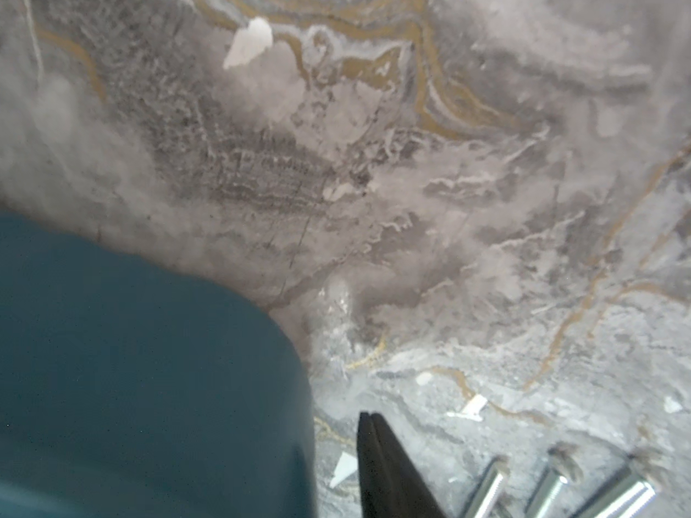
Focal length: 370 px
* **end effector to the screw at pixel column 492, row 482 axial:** 15 millimeters
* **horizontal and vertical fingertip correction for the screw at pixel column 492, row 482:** 61 millimeters to the right, then 43 millimeters down
